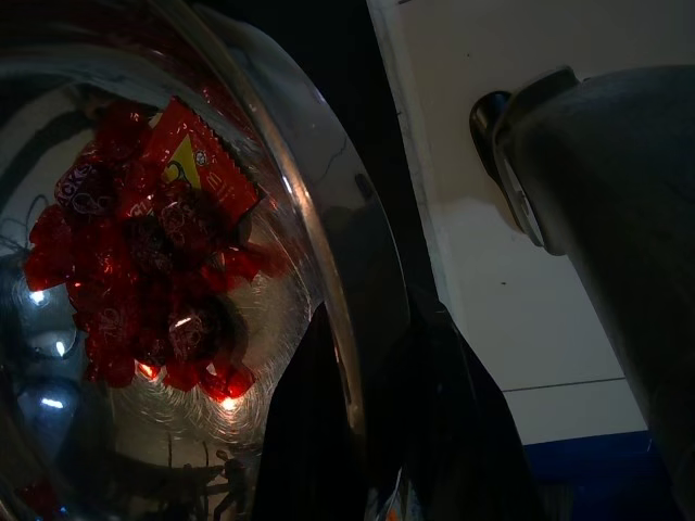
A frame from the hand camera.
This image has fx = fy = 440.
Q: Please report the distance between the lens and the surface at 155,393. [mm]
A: Approx. 166 mm
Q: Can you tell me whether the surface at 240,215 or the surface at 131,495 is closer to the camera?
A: The surface at 240,215
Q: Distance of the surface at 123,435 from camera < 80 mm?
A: No
